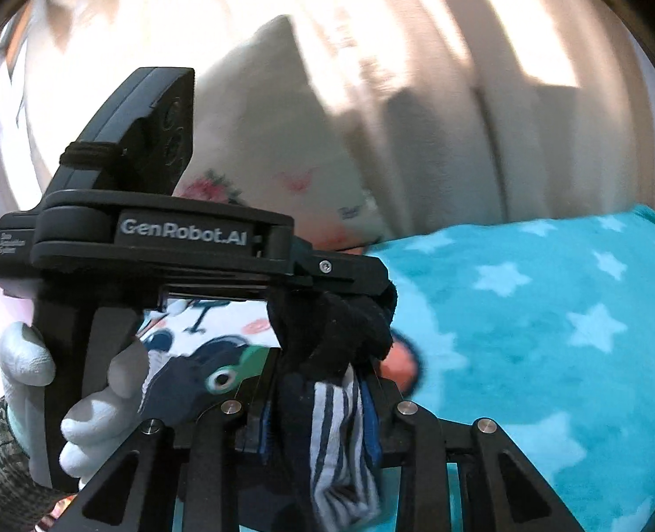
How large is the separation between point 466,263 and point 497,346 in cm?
11.2

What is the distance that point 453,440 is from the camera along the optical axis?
63 millimetres

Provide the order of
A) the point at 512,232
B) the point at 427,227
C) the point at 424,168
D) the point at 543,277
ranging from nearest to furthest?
the point at 543,277 < the point at 512,232 < the point at 424,168 < the point at 427,227

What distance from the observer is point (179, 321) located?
1.261 ft

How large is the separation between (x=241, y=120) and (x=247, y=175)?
0.065m

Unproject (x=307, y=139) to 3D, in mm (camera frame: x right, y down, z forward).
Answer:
(-20, -133, 261)

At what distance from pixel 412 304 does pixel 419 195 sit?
165 mm

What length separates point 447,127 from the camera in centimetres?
27.4

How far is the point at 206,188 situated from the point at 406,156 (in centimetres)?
25.2

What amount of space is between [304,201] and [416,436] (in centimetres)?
28.2

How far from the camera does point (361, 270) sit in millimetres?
109

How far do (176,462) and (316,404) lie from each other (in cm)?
5.3

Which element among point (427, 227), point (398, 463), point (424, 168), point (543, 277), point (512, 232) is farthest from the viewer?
point (427, 227)

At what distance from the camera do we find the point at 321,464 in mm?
77

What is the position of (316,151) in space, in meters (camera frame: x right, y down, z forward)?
(-0.011, -0.123, 0.272)

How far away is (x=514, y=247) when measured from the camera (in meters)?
0.248

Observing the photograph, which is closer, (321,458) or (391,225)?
(321,458)

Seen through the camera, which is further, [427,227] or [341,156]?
[427,227]

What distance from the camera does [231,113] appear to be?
0.782ft

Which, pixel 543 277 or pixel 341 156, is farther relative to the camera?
pixel 341 156

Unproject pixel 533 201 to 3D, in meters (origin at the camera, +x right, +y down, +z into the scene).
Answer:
(0.285, -0.094, 0.287)

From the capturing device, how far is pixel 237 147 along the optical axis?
0.263 meters

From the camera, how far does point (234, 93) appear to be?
8.82 inches
